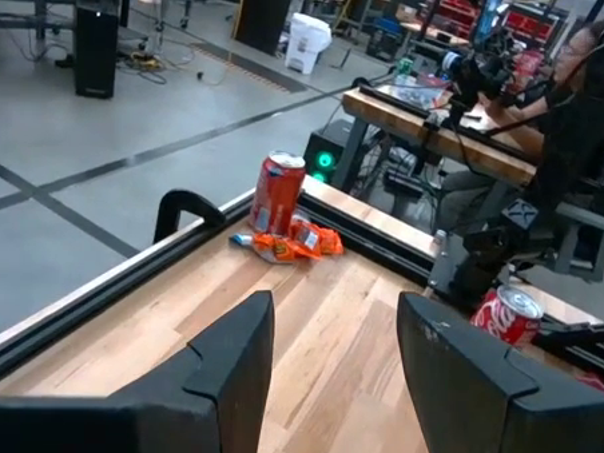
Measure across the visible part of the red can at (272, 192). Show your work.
Actual span ≈ 6.1 cm
Edges: (257, 188), (297, 199)
Apparent span = √((297 - 257)² + (199 - 188)²) = 41 px
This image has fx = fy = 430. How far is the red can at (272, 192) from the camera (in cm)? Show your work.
Depth = focal length · actual span / apparent span = 430 · 6.1 / 41 = 64.0 cm
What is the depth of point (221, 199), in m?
2.43
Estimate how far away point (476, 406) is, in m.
0.07
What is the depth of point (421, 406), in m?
0.09
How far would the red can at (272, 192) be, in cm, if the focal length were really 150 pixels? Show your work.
Depth = focal length · actual span / apparent span = 150 · 6.1 / 41 = 22.3 cm
